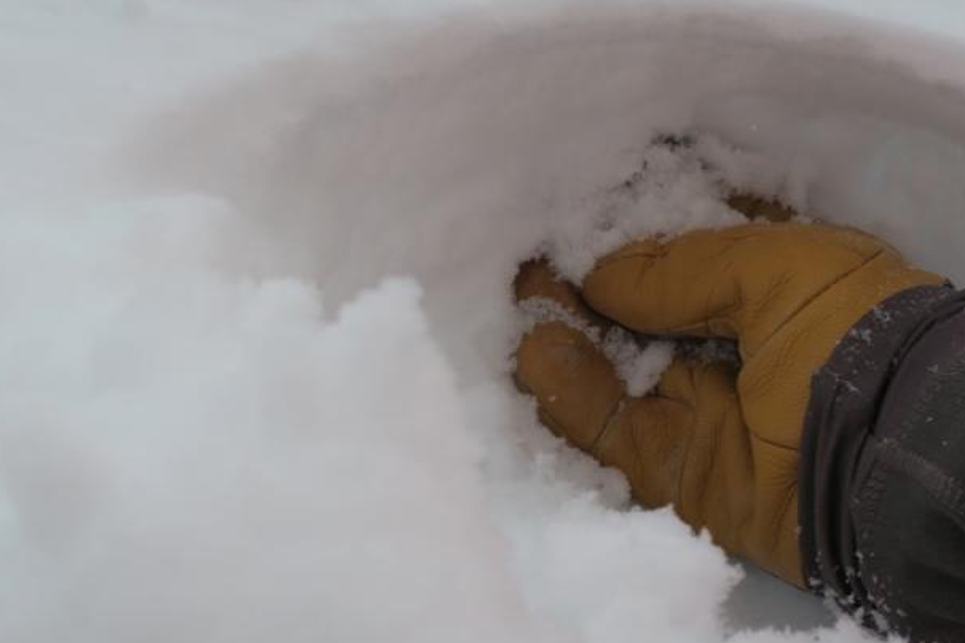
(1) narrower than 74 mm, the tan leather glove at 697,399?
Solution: no
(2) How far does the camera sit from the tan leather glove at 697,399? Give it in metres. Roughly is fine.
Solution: 0.53
